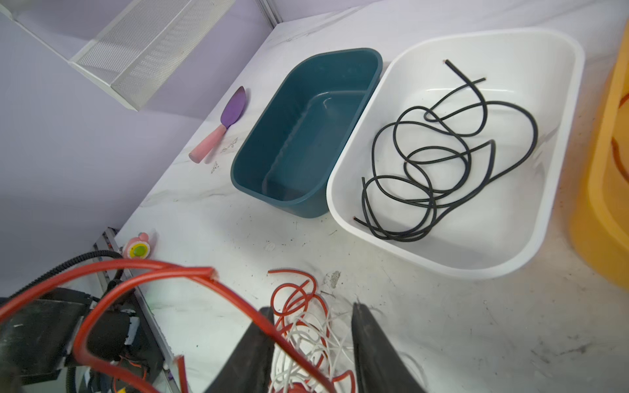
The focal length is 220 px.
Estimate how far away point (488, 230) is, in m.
0.204
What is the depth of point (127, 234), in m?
0.482
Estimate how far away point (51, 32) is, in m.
0.390
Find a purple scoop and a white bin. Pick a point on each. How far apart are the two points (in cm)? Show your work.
Purple scoop: at (234, 107), depth ≈ 52.3 cm
White bin: at (488, 238), depth ≈ 20.1 cm
Gap in the image plane ≈ 40.9 cm
Depth gap = 52.3 - 20.1 = 32.2 cm
Distance = √(gap in the image plane² + depth gap²) = √(40.9² + 32.2²) = 52.1 cm
